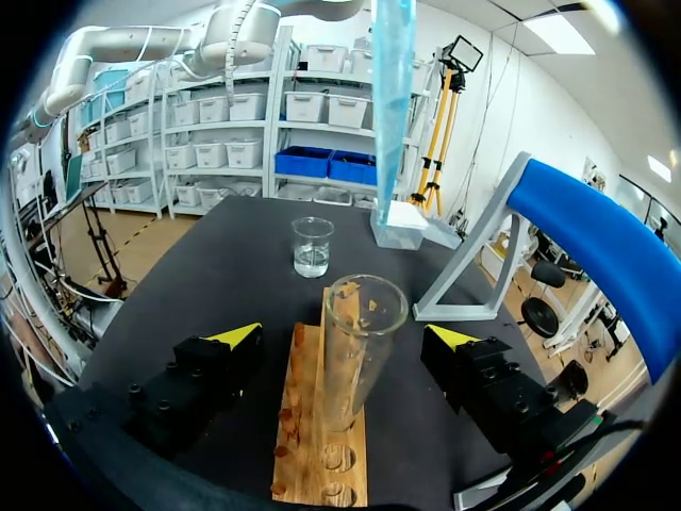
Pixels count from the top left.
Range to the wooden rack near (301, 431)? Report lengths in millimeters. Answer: It's roughly 154 mm from the lens.
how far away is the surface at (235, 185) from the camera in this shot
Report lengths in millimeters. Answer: The depth is 1911 mm.
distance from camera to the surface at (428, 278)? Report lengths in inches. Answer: About 16.2 in from the camera.
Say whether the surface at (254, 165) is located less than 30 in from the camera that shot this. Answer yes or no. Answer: no
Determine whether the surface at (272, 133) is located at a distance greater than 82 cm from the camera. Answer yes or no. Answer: yes
